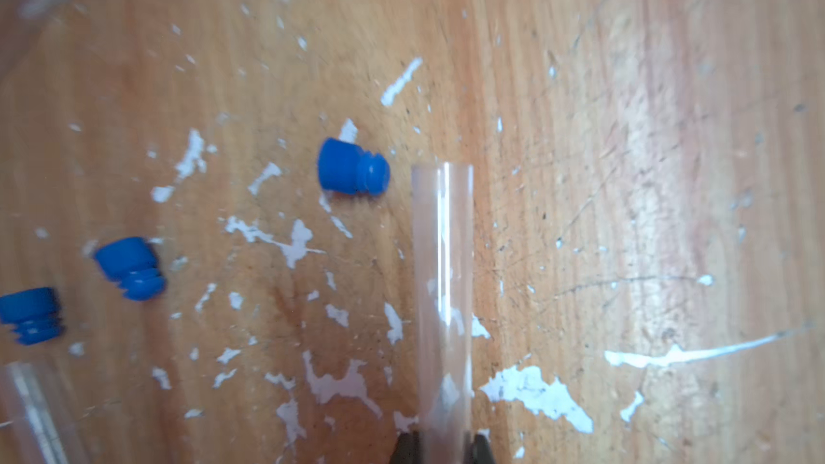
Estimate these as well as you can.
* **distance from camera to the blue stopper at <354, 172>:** 10.7 centimetres
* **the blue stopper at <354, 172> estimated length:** 2.3 centimetres
